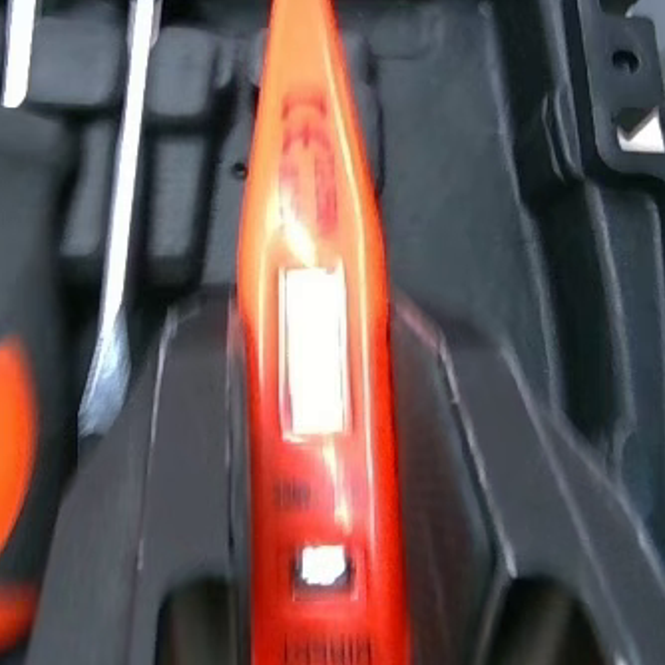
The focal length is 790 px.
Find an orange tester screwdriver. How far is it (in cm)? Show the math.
Pixel: (311, 335)
Endpoints: (240, 315), (387, 314)
Span in the image = sqrt((387 - 240)^2 + (315 - 314)^2) = 147 px
Real span: about 1.7 cm
Distance = focal length * real span / span in the image = 790 * 1.7 / 147 = 9.1 cm
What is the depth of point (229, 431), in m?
0.066
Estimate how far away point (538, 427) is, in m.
0.065
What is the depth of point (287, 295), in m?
0.089
